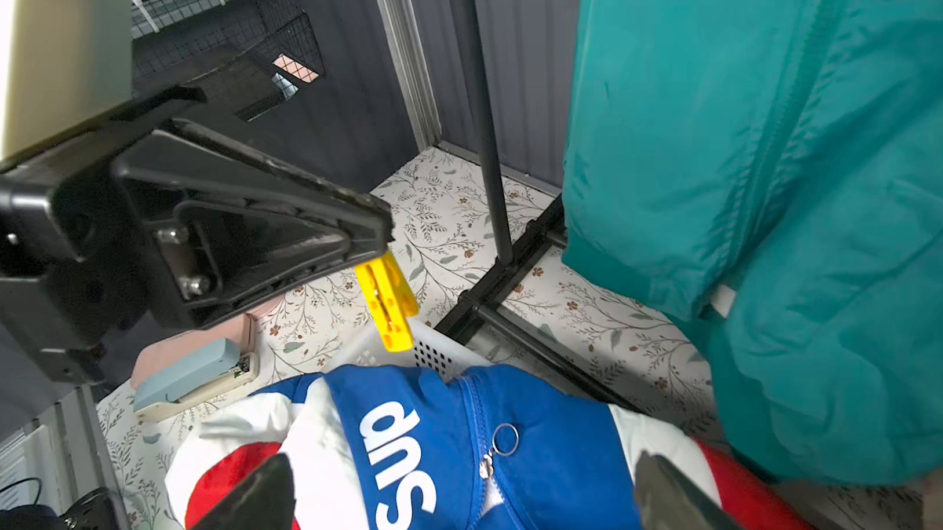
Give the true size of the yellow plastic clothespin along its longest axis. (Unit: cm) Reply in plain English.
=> Approximately 4.0 centimetres.
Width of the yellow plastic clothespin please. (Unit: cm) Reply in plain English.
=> The yellow plastic clothespin: about 1.9 centimetres.
